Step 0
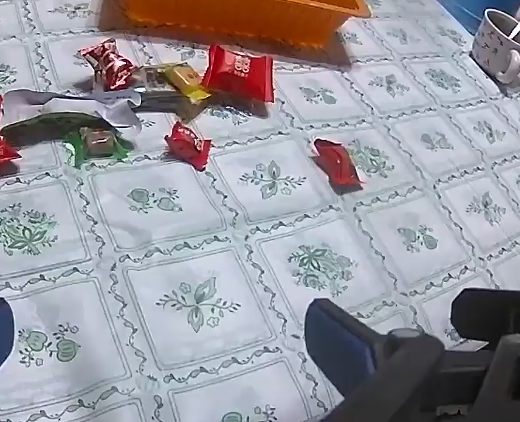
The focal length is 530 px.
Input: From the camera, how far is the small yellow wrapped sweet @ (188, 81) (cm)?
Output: 42.9 centimetres.
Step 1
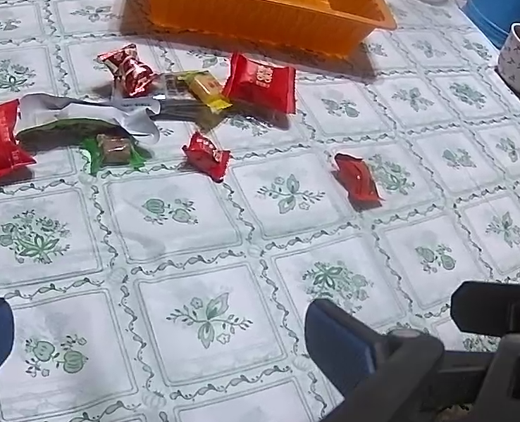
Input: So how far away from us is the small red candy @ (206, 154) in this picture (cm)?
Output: 40.3 centimetres.
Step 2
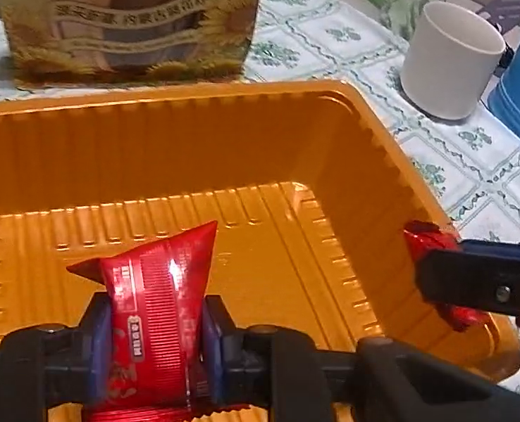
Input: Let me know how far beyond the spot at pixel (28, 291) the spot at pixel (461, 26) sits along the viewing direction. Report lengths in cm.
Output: 19.4 centimetres.
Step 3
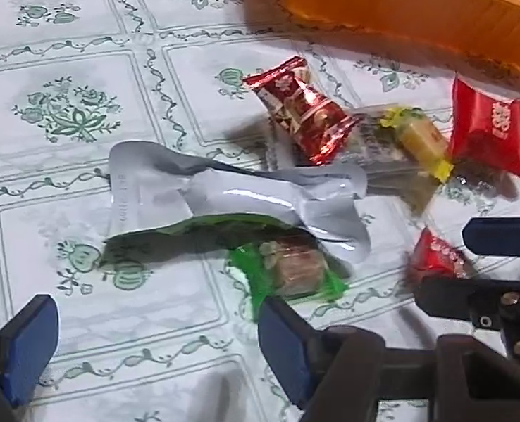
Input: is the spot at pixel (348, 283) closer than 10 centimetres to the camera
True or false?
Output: False.
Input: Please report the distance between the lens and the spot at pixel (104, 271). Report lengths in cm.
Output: 20.8 centimetres.
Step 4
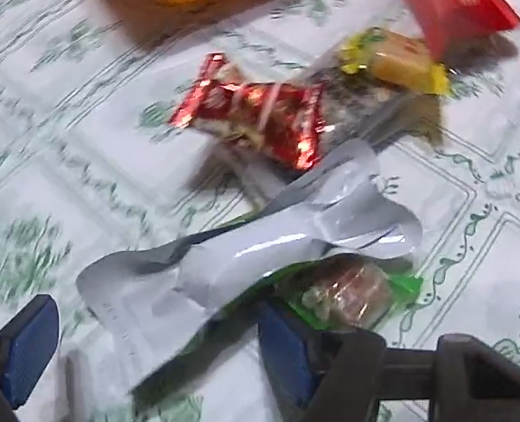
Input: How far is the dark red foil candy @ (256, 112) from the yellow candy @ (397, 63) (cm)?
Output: 5.9 centimetres.
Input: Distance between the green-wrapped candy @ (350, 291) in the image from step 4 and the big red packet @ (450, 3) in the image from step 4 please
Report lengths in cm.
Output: 13.0 centimetres.
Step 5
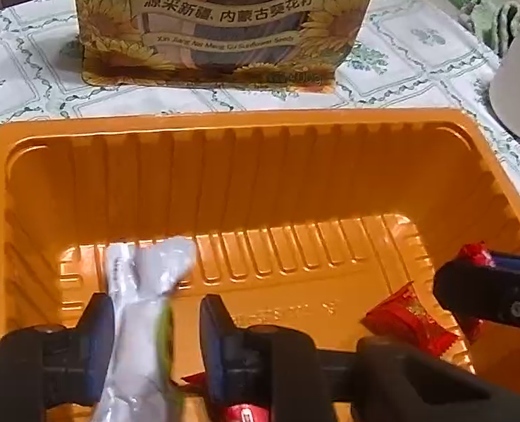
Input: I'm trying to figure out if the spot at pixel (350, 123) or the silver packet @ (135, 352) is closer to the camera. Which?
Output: The silver packet @ (135, 352).
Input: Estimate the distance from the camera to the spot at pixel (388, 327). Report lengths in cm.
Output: 27.1 centimetres.
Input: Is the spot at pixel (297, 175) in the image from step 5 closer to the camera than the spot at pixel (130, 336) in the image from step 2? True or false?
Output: False.
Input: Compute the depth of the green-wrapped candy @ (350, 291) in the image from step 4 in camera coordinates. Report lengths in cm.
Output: 16.6 centimetres.
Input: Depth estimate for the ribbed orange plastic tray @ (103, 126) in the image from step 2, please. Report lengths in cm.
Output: 28.6 centimetres.
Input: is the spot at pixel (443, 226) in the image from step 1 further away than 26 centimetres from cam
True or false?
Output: True.
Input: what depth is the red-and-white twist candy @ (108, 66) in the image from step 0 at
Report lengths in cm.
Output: 41.0 centimetres.
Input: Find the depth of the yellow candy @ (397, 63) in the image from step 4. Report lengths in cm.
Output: 19.2 centimetres.
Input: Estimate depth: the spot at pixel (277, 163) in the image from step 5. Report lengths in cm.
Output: 27.2 centimetres.
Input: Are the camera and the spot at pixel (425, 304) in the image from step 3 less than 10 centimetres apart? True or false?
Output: False.
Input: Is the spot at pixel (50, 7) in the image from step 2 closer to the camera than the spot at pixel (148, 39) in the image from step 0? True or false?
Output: True.
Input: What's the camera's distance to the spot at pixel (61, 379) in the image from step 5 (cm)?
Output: 9.2 centimetres.
